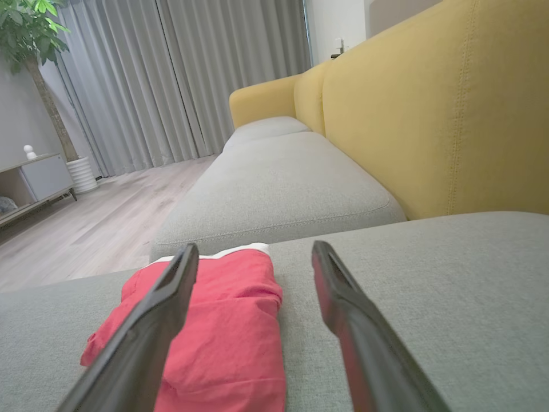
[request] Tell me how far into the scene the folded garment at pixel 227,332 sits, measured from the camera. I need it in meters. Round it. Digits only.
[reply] 0.19
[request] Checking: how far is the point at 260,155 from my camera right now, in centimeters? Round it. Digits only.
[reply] 105
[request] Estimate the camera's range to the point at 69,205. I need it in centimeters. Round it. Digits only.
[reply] 258
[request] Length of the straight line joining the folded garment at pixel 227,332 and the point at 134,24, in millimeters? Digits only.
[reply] 3971
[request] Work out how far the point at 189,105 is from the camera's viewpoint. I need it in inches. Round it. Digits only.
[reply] 137
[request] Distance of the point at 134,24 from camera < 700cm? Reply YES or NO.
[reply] YES.
